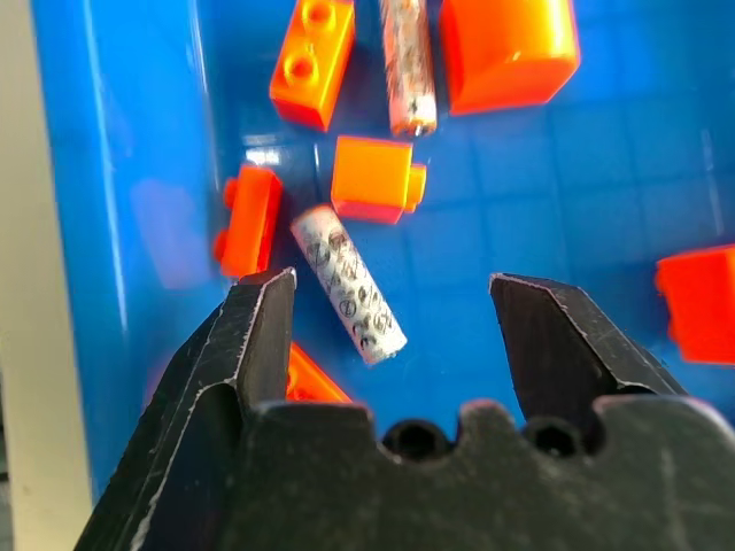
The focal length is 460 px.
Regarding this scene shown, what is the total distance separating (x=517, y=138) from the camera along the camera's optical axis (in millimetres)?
142

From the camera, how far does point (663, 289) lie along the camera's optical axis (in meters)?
0.137

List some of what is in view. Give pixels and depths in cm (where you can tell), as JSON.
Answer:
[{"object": "battery", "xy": [347, 285], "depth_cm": 13.0}, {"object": "blue bin", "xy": [138, 138]}]

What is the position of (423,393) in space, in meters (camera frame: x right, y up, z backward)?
(0.019, -0.037, -0.140)

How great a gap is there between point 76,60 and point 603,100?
14.4cm

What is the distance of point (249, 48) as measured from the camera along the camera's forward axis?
142mm

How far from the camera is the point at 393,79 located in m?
0.131

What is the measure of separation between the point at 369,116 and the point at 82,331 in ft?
0.332

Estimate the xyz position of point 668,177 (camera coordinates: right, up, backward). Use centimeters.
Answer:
(9.7, 3.1, -14.2)

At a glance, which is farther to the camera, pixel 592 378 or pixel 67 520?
pixel 67 520

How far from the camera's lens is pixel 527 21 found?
0.364ft

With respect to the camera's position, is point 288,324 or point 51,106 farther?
point 288,324

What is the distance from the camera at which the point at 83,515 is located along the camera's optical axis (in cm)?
13.2

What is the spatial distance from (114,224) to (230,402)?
0.043m

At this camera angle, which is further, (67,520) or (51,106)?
(67,520)

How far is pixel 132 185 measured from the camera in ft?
0.300

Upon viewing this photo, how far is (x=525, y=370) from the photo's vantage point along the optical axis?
0.091 metres

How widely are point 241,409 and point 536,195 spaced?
115mm
